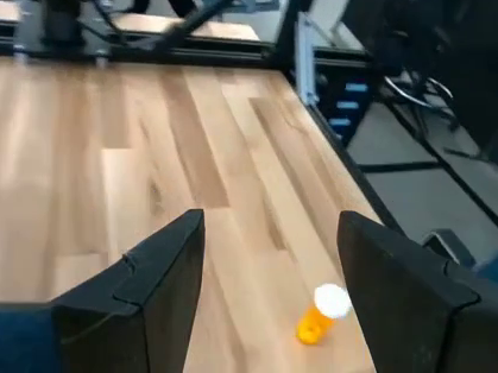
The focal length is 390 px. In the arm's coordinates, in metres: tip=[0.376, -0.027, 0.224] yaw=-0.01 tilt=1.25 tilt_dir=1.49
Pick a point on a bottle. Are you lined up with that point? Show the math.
Bottle: at (323, 314)
Where the gripper would land, going straight down: below the picture
Gap right in the picture: about 0.092 m
Gap up in the picture: about 0.086 m
Picture right, in the arm's axes = (cos(yaw), sin(yaw)) = (cos(-0.01), sin(-0.01)) = (1.000, -0.010)
Picture up, in the arm's axes = (-sin(yaw), cos(yaw)) = (0.010, 1.000)
Move = gap right * picture right + gap up * picture up = 0.092 * (1.000, -0.010) + 0.086 * (0.010, 1.000) = (0.093, 0.085) m
Goal = tip + move = (0.376, -0.027) + (0.093, 0.085) = (0.469, 0.058) m
Length of the move = sqrt(0.093^2 + 0.085^2) = 0.126 m
Lined up (within 0.02 m)? 0.126 >= 0.02, so no
